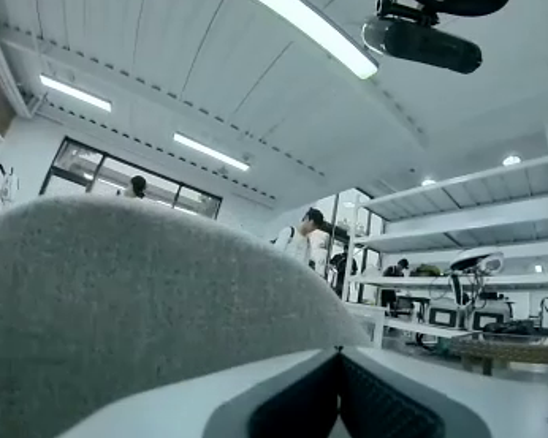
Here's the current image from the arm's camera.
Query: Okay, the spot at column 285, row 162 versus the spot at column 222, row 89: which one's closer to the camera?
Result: Going with the spot at column 222, row 89.
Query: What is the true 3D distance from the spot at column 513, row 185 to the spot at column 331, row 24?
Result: It comes to 1.90 metres.
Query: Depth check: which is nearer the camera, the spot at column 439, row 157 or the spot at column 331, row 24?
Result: The nearer one is the spot at column 331, row 24.
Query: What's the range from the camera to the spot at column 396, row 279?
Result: I'd estimate 1.77 metres.
